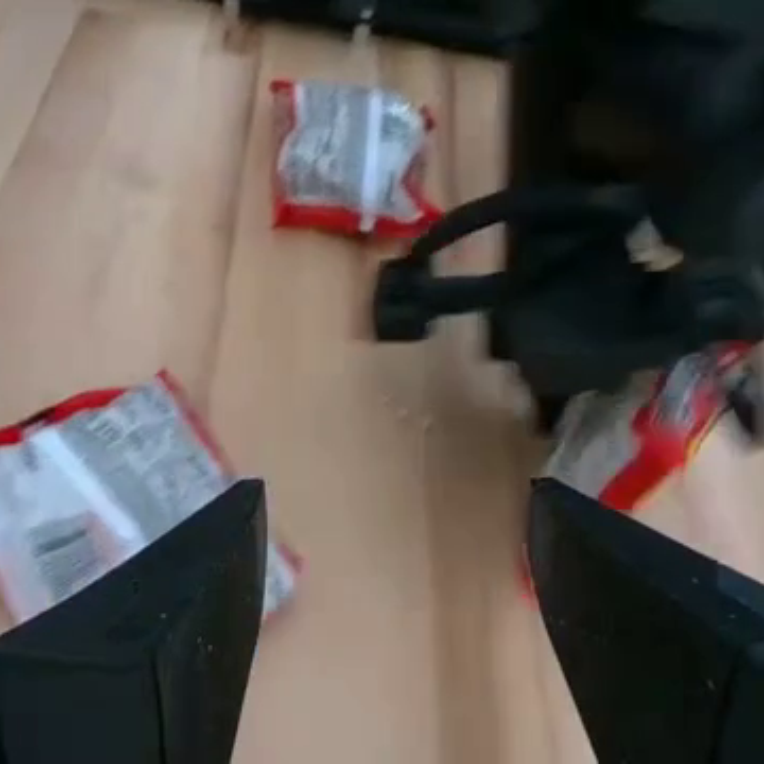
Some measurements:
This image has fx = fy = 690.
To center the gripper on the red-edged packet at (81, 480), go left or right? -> Easy: left.
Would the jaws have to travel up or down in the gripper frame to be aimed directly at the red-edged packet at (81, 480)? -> The gripper should go down.
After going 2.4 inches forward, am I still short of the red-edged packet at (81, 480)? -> Yes.
